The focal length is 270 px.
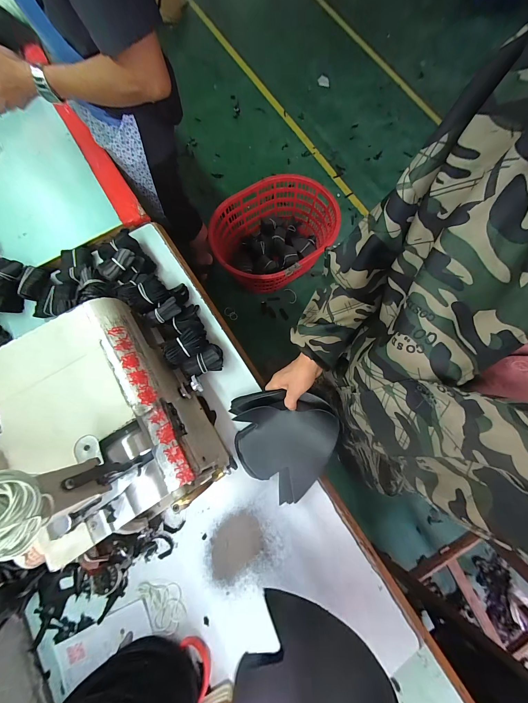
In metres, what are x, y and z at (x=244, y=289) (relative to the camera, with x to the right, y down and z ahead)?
(-0.097, -0.353, 1.426)

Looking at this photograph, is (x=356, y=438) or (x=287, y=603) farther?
(x=356, y=438)

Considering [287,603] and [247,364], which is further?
[247,364]

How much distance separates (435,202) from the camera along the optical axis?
0.231 metres

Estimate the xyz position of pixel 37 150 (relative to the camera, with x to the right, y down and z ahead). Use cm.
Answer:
(-63.0, -57.3, 73.5)

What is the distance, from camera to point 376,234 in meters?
0.278

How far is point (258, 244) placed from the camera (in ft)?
4.594

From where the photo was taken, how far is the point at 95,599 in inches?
20.12

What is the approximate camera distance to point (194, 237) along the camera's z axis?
111.8 cm

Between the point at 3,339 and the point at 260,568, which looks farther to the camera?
the point at 3,339

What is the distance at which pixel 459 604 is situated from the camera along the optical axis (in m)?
1.132

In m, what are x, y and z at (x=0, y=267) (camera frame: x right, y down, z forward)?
(-0.564, -0.190, 0.593)

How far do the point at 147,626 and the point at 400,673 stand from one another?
16.44 inches

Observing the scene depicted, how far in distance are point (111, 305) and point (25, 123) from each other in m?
0.718

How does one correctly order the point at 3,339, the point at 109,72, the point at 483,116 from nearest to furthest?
the point at 483,116 < the point at 109,72 < the point at 3,339

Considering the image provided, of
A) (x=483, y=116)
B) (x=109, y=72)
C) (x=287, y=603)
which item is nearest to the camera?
(x=483, y=116)

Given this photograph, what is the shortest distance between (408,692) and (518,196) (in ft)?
2.320

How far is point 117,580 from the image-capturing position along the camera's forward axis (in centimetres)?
51.4

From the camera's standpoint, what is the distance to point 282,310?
4.570 feet

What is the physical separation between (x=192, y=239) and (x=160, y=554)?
1046 mm

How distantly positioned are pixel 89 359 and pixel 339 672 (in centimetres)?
52.7

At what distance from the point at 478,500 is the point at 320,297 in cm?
36.1

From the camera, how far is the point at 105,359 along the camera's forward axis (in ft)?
1.473
